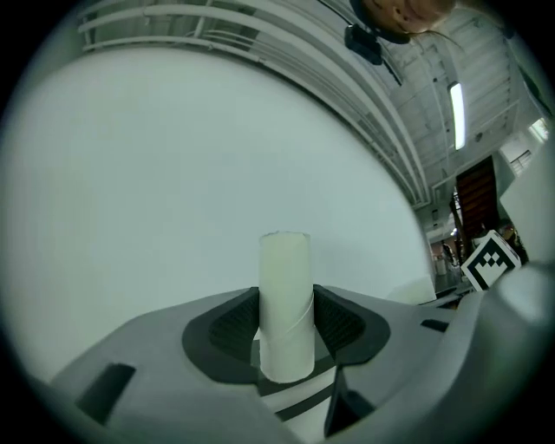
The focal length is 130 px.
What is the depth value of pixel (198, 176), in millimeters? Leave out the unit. 186
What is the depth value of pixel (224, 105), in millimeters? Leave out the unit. 286
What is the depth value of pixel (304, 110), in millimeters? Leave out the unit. 573
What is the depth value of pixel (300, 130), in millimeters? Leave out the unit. 426
